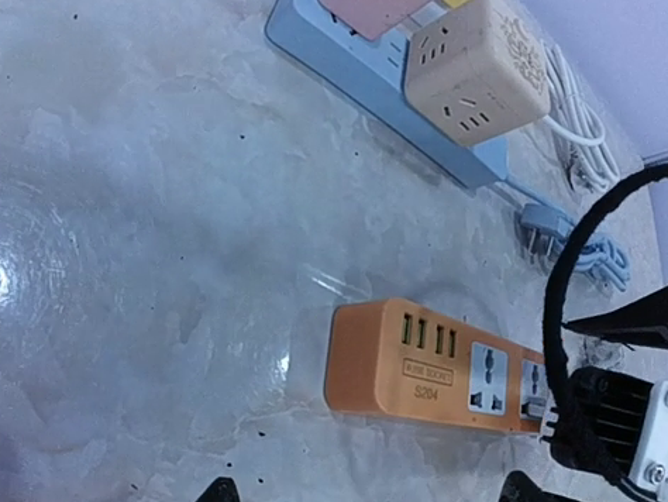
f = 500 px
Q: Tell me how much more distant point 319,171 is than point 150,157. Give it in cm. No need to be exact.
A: Approximately 6 cm.
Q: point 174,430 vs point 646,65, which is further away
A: Point 646,65.
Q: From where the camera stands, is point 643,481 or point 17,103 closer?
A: Point 643,481.
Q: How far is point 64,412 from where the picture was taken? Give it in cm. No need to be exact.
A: Approximately 14 cm.
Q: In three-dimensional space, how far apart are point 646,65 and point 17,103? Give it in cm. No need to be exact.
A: Approximately 74 cm.
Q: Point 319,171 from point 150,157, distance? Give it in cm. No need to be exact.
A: Approximately 8 cm.
